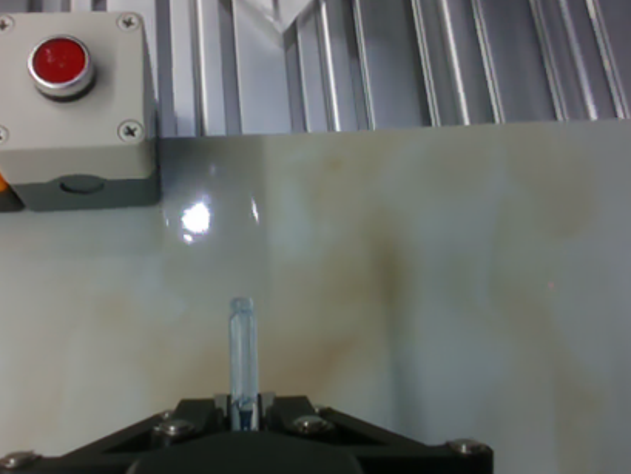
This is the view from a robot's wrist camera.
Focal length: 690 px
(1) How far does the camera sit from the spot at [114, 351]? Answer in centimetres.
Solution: It's about 36.4 cm away.
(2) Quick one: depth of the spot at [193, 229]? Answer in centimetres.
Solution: That's 39.0 cm.
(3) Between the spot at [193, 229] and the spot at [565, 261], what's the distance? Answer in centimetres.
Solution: Somewhere around 21.3 cm.
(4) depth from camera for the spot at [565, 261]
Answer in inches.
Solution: 16.3 in.
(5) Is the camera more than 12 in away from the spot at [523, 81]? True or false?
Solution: true
